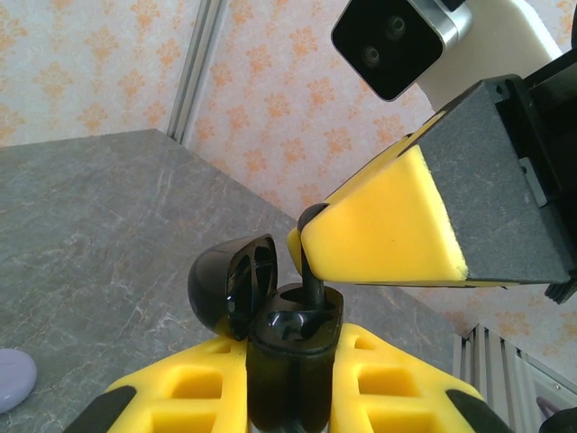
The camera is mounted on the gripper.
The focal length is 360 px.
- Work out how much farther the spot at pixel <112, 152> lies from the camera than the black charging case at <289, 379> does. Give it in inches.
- about 21.4 inches
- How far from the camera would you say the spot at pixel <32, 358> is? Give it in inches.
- about 11.7 inches
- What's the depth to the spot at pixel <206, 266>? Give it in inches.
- about 3.1 inches
